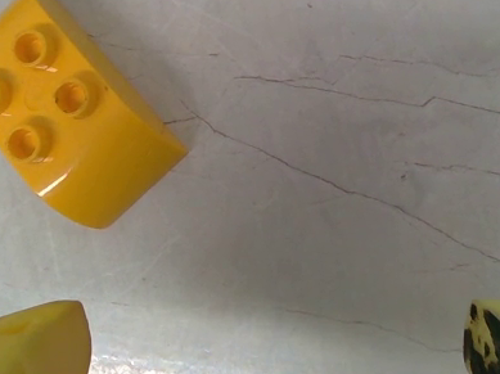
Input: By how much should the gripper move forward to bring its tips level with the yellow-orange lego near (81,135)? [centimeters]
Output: about 4.0cm
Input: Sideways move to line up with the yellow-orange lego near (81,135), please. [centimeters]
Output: 4.6cm to the left
